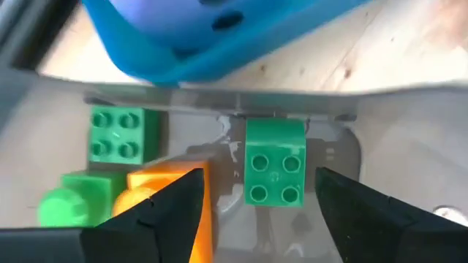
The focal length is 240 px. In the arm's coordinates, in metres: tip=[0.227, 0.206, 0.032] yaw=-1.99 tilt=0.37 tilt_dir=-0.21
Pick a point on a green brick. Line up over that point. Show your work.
Green brick: at (274, 172)
Where the gripper would land: (257, 171)
Offset right in the picture: about 0.009 m
Offset up in the picture: about 0.001 m
Picture right, in the arm's axes = (cos(yaw), sin(yaw)) = (cos(-1.99), sin(-1.99)) = (-0.407, -0.913)
Picture up, in the arm's axes = (-sin(yaw), cos(yaw)) = (0.913, -0.407)
Move = offset right * picture right + offset up * picture up = 0.009 * (-0.407, -0.913) + 0.001 * (0.913, -0.407) = (-0.003, -0.009) m
Target = tip + move = (0.227, 0.206) + (-0.003, -0.009) = (0.224, 0.197) m
Distance to move = sqrt((-0.003)^2 + (-0.009)^2) = 0.009 m
Lined up already (within 0.02 m)? 0.009 < 0.02, so yes
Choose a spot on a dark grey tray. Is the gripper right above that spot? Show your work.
Dark grey tray: at (333, 155)
Where the gripper would land: (257, 171)
Offset right in the picture: about 0.045 m
Offset up in the picture: about 0.007 m
Picture right, in the arm's axes = (cos(yaw), sin(yaw)) = (cos(-1.99), sin(-1.99)) = (-0.407, -0.913)
Picture up, in the arm's axes = (-sin(yaw), cos(yaw)) = (0.913, -0.407)
Move = offset right * picture right + offset up * picture up = 0.045 * (-0.407, -0.913) + 0.007 * (0.913, -0.407) = (-0.012, -0.044) m
Target = tip + move = (0.227, 0.206) + (-0.012, -0.044) = (0.215, 0.162) m
Distance to move = sqrt((-0.012)^2 + (-0.044)^2) = 0.046 m
Lined up (within 0.02 m)? 0.046 >= 0.02, so no
